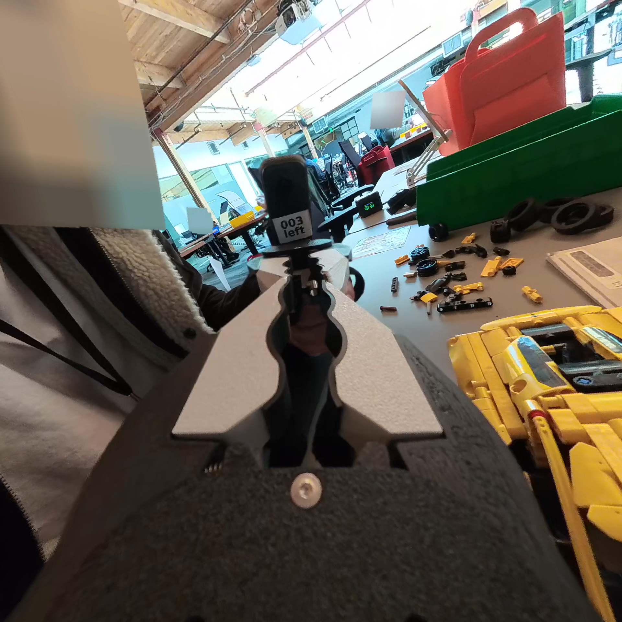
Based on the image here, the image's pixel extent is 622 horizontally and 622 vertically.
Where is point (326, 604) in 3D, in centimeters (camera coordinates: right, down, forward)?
(0.2, 4.2, 3.8)

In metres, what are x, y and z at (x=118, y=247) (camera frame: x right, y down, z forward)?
(-0.195, -0.064, 0.264)

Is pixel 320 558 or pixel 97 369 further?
pixel 97 369

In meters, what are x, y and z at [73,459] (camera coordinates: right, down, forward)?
(-0.201, 0.126, 0.221)

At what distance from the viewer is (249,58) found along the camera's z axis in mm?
4200

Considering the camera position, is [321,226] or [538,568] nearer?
[538,568]

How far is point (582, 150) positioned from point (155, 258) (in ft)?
1.894

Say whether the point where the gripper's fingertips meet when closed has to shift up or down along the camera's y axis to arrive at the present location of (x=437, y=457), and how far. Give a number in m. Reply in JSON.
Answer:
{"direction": "down", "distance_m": 0.048}

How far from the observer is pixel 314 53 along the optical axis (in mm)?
4945

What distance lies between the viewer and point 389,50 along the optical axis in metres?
4.764

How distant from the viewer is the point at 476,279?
339mm

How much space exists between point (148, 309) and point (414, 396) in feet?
0.979

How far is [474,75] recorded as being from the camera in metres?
0.748

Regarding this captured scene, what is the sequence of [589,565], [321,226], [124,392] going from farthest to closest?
[321,226] > [124,392] > [589,565]

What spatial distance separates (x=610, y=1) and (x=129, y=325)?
14.801ft

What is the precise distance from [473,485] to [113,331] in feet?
1.120

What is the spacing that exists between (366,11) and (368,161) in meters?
3.882

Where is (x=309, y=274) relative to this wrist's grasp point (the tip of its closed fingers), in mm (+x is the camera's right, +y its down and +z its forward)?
(0, -18, 83)

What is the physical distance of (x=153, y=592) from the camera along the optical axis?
3.8cm

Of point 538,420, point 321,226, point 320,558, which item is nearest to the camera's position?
point 320,558

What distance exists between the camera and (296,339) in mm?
263

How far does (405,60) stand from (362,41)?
0.850 metres

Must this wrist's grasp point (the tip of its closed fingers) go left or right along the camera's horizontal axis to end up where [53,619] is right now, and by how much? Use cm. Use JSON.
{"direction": "left", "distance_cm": 3.5}

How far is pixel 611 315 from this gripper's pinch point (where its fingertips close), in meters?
0.193

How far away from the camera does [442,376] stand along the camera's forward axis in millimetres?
78

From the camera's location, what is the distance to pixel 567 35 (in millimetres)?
2928

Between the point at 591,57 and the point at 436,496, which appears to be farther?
the point at 591,57
